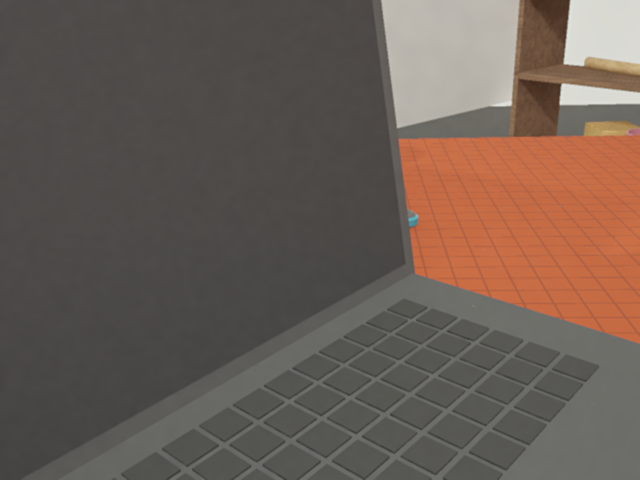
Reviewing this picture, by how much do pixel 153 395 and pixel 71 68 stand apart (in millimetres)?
135

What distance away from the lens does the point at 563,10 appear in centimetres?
156.2

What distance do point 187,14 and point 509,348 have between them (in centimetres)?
21.6

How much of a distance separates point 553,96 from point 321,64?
141.8cm

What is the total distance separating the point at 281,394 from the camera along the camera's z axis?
30.7cm

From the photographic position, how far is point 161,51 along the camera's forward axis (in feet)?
0.920

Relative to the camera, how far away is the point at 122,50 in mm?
268

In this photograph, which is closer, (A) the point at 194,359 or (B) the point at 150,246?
(B) the point at 150,246

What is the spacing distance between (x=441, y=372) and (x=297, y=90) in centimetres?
15.3

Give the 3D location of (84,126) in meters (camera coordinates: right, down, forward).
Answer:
(-0.089, -0.043, 0.258)

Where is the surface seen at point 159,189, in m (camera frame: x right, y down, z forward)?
(-0.066, -0.021, 0.284)

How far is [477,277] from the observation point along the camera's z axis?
17.48 inches

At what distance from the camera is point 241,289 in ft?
1.054

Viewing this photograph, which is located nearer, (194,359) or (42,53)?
(42,53)

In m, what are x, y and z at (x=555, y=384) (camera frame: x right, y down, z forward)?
(0.106, 0.065, 0.308)

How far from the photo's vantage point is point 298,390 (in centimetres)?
30.9

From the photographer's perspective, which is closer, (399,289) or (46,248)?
(46,248)

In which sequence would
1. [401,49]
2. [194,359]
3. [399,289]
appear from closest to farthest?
[194,359] → [399,289] → [401,49]

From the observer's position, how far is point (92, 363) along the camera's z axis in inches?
10.52

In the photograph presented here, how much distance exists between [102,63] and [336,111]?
13.5cm

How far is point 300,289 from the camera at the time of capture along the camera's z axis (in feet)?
1.150

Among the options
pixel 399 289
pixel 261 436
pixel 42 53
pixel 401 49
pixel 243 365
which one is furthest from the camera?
pixel 401 49

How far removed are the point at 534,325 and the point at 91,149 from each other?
23.6 cm
